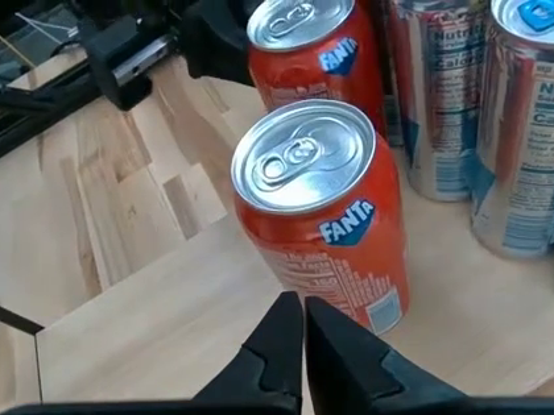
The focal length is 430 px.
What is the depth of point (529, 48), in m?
0.13
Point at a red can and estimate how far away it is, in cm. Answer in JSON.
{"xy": [313, 61], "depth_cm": 19.5}
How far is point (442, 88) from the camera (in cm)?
19.6
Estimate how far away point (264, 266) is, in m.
0.28
